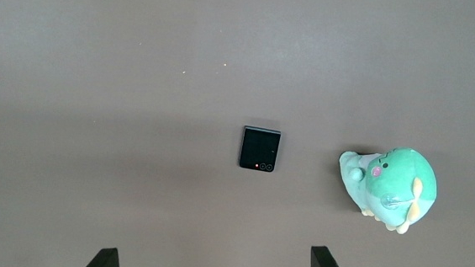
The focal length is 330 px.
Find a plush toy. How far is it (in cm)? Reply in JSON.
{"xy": [392, 185], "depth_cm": 48.9}
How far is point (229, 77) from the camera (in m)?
0.633
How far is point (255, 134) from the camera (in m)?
0.640
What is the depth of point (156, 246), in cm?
69.5
